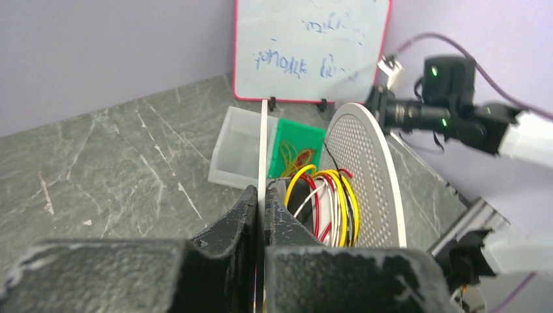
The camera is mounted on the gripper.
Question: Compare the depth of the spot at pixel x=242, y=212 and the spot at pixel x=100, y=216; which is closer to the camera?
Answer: The spot at pixel x=242, y=212

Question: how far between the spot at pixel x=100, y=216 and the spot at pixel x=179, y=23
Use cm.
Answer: 45.2 cm

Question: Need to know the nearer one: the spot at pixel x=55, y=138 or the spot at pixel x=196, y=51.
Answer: The spot at pixel x=55, y=138

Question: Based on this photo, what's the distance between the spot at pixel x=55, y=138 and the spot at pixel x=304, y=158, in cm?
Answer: 56.3 cm

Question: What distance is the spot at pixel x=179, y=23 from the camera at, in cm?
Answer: 64.8 cm

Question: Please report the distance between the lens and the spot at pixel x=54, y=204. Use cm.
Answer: 52.9 cm

